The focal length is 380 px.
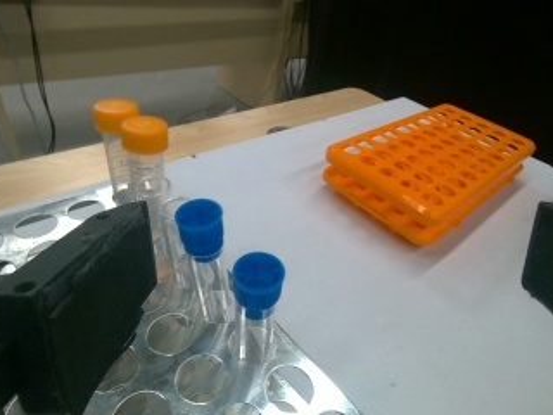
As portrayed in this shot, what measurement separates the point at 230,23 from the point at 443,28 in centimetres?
89.7

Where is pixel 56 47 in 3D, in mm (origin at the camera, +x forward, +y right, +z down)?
(1303, -742, -540)

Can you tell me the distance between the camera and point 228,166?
39.0 cm

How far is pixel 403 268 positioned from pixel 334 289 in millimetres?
67

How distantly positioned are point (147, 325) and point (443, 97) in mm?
1243

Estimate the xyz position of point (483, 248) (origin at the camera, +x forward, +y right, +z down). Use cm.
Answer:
(33.4, 19.1, 3.7)

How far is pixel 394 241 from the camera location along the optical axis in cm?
32.7

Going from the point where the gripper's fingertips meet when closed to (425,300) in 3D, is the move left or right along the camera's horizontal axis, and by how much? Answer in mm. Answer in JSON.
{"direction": "right", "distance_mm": 97}

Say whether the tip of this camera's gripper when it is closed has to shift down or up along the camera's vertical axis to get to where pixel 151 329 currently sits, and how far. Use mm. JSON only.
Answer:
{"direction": "down", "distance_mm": 47}

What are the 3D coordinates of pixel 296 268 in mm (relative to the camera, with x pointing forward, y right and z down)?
(289, 16, 47)

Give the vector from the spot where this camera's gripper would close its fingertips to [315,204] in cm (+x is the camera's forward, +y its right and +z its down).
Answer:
(24.6, 2.1, -0.4)

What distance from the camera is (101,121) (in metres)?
0.185

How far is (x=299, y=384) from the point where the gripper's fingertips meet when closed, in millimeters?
74

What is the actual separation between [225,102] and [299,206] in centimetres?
190.3

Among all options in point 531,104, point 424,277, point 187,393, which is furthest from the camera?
point 531,104

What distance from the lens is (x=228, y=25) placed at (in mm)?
1609

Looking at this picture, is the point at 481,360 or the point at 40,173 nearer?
the point at 481,360

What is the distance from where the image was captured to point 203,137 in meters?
0.475

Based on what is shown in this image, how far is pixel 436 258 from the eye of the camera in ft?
1.037

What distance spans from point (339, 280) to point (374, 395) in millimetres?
88

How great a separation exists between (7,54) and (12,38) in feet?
0.175

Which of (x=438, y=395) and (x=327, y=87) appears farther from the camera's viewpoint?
(x=327, y=87)

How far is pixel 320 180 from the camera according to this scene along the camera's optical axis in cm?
39.1

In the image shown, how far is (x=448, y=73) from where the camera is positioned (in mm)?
1136

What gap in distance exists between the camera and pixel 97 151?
0.419m

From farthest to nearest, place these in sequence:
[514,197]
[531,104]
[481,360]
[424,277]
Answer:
[531,104] → [514,197] → [424,277] → [481,360]

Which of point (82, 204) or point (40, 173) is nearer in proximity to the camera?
point (82, 204)
